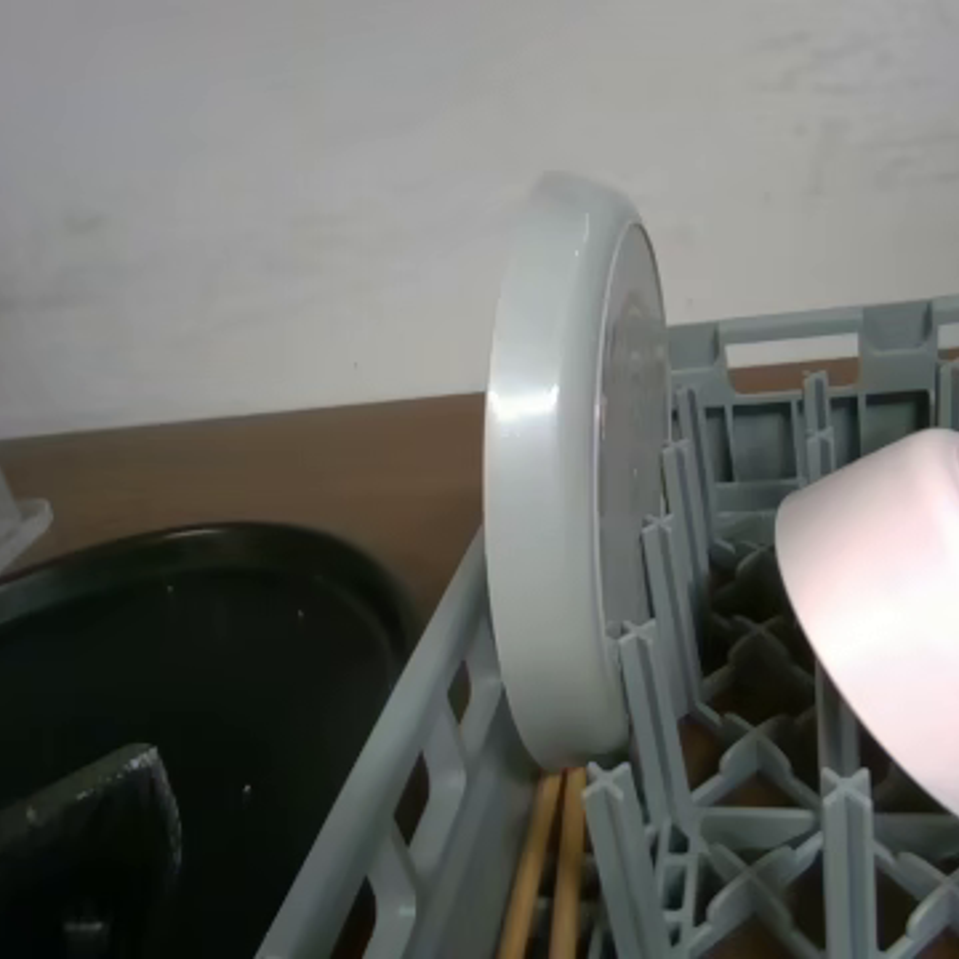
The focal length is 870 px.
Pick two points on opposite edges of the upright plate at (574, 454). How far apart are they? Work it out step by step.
True size ≈ 16.5 cm
Opposite edges: (576, 179), (576, 765)
Size in pixels = 765 − 179 = 586 px
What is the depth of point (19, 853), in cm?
7.0
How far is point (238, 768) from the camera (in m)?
0.357
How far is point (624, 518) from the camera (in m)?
0.257
